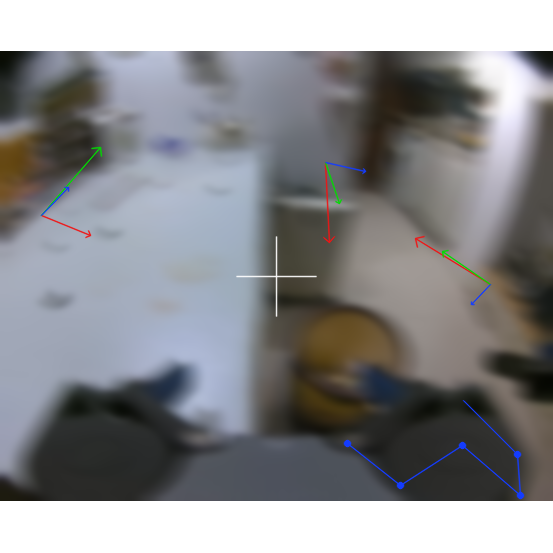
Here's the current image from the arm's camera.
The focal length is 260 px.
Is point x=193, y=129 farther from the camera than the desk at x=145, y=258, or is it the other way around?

point x=193, y=129

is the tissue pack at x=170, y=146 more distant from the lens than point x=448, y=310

no

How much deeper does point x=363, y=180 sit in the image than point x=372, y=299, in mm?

around 1529 mm

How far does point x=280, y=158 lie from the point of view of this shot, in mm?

around 1003 mm

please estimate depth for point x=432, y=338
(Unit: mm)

around 1164 mm

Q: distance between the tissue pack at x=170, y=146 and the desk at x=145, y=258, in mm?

around 709 mm

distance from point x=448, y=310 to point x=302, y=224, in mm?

around 1069 mm

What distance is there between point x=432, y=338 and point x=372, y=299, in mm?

around 401 mm

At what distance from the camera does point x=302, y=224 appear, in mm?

around 988 mm

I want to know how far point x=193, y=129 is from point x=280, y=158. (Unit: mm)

around 412 mm

